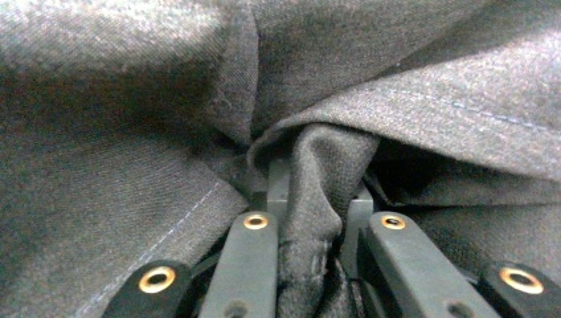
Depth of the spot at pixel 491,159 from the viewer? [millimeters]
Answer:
73 mm
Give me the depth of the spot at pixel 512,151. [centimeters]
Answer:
7.3 cm
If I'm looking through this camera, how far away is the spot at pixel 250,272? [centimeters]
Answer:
5.9 cm
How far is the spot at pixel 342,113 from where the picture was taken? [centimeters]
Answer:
8.1 cm
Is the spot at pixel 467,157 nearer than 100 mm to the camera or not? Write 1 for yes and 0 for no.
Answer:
1
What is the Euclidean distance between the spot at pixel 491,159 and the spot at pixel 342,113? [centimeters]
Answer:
4.0 cm
